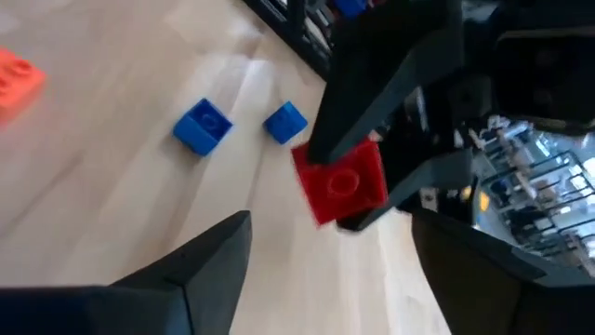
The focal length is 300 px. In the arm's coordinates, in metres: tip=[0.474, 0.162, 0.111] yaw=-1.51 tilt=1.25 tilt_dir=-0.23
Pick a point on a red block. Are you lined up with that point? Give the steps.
Red block: at (341, 181)
Going straight down, the gripper lands at: (182, 307)
Offset right in the image ≈ 0.004 m
Offset up in the image ≈ 0.018 m
Image right, in the arm's axes = (cos(yaw), sin(yaw)) = (cos(-1.51), sin(-1.51)) = (0.061, -0.998)
Image up, in the arm's axes = (-sin(yaw), cos(yaw)) = (0.998, 0.061)
Move = offset right × image right + offset up × image up = 0.004 × (0.061, -0.998) + 0.018 × (0.998, 0.061) = (0.018, -0.003) m
Goal = tip + move = (0.474, 0.162) + (0.018, -0.003) = (0.492, 0.159) m
Length of the move = √(0.018² + (-0.003)²) = 0.018 m
Lined up (within 0.02 m)? 0.018 < 0.02, so yes
